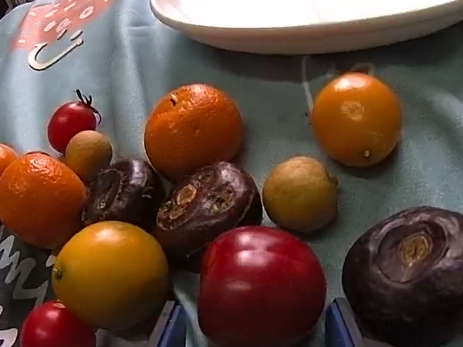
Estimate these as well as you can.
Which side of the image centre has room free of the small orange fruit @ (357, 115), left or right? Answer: Left.
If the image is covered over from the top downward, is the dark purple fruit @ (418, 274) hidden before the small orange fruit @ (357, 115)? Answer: No.
